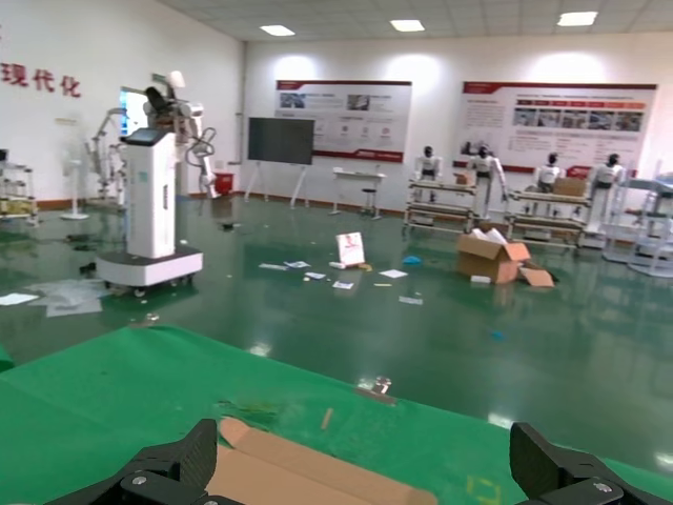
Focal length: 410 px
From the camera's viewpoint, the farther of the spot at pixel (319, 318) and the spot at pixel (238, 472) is the spot at pixel (319, 318).
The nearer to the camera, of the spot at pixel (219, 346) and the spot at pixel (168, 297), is the spot at pixel (219, 346).
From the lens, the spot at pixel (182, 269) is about 3.2 m away.
